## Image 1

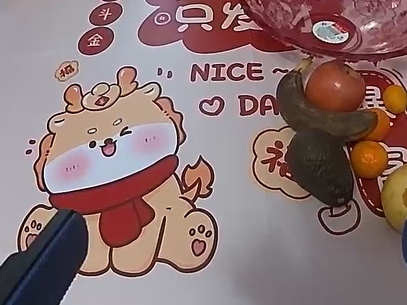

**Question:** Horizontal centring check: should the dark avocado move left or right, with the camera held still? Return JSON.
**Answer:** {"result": "left"}

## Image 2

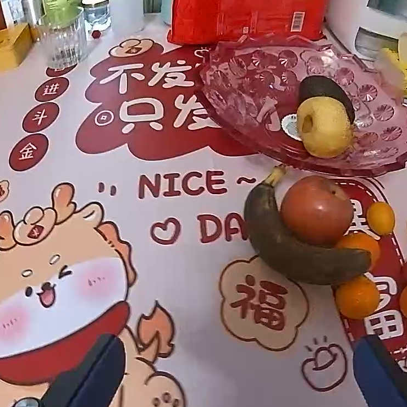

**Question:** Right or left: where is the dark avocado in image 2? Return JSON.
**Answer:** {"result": "right"}

